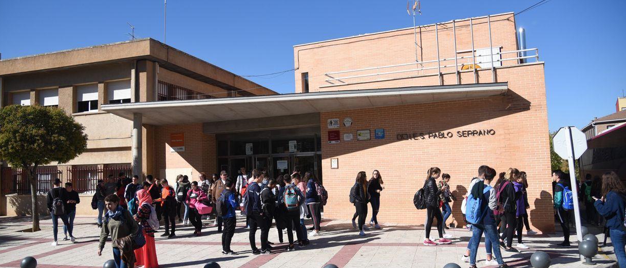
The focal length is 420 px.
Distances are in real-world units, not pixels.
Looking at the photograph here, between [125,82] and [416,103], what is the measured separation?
38.9 feet

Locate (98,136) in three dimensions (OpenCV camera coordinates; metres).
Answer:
(-8.87, 0.10, 17.43)

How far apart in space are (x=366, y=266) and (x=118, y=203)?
13.9 feet

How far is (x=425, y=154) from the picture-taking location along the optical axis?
39.2ft

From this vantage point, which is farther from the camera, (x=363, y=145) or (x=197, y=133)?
(x=197, y=133)

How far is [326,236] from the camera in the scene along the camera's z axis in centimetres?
1057

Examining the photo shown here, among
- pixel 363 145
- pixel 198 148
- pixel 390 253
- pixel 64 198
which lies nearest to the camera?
pixel 390 253

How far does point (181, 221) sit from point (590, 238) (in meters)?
11.9

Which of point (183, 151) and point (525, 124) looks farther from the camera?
point (183, 151)

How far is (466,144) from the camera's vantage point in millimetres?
11509

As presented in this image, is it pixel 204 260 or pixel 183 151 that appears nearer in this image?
pixel 204 260

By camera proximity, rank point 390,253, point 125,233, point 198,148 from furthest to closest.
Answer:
point 198,148
point 390,253
point 125,233

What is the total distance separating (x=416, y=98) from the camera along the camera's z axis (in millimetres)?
11471

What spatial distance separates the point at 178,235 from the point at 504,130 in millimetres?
9197

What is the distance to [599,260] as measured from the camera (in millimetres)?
7505

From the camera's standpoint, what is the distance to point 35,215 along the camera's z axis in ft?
44.3

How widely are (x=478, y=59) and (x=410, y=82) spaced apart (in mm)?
5909

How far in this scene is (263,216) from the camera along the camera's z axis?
28.0 feet

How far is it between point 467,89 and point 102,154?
14.6 meters

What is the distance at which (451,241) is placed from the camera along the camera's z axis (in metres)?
9.17

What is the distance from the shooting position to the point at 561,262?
7381mm

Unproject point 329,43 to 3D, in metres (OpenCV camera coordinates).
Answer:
(0.78, -4.28, 19.76)

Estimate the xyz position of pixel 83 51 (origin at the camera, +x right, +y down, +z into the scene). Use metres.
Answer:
(-9.44, -3.40, 17.33)
